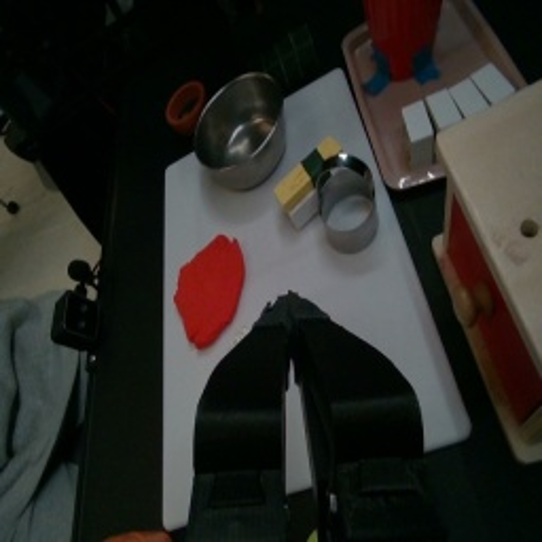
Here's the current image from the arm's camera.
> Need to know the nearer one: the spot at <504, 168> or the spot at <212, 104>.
the spot at <504, 168>
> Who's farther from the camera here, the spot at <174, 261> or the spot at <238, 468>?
the spot at <174, 261>
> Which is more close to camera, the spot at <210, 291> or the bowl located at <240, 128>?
the spot at <210, 291>
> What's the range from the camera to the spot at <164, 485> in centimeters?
31.3 centimetres
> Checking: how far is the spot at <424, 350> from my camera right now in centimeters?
27.4 centimetres
